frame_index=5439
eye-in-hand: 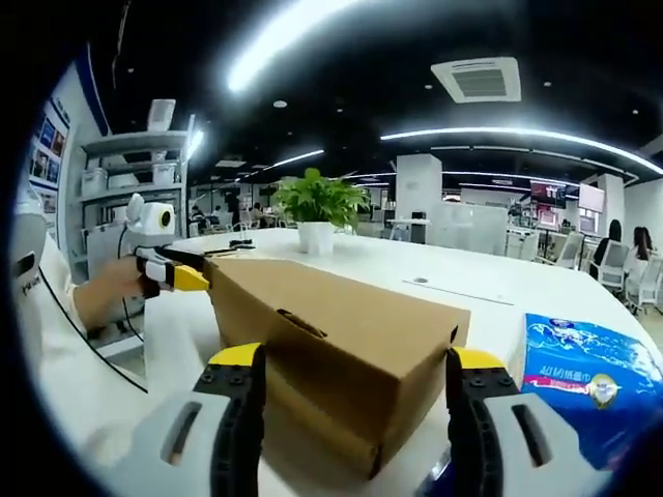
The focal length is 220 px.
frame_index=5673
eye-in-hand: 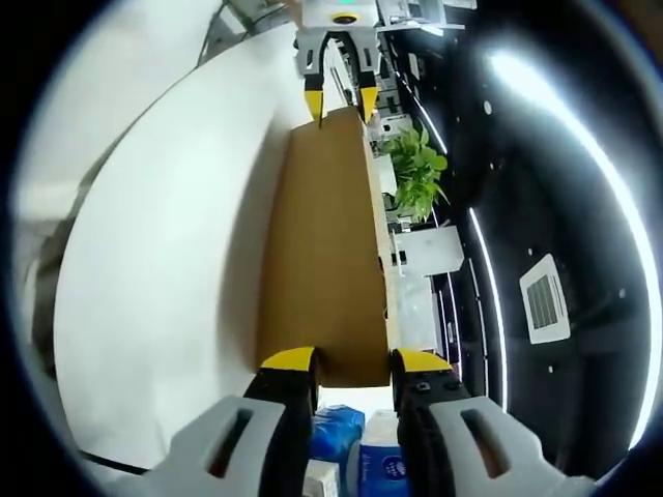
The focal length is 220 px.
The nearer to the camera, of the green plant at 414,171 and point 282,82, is point 282,82.
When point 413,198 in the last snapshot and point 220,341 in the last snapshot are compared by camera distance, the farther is point 413,198 in the last snapshot.
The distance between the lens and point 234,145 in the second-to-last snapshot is 4.01 m.
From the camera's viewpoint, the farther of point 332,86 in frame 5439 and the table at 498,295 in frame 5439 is point 332,86 in frame 5439.
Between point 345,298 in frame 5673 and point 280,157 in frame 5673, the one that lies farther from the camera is point 280,157 in frame 5673.
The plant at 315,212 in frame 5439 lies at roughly 0.79 m from the camera.
